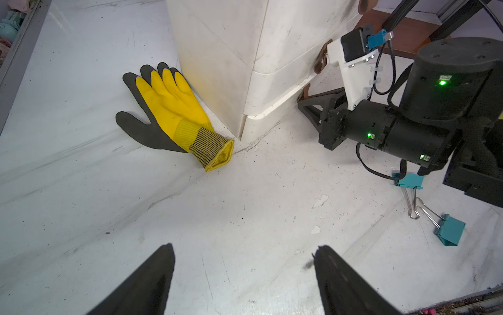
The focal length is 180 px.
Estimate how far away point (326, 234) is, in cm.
29.3
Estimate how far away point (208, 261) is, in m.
0.253
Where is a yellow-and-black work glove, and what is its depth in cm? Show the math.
Location: (163, 94)
Opposite edges: (144, 144), (197, 101)
Span in pixels = √((197 - 144)² + (144 - 101)²) = 68 px
Real span ≈ 11.3 cm
Distance from the camera = focal length · real span / span in pixels = 180 · 11.3 / 68 = 29.9 cm
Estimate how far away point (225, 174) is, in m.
0.302
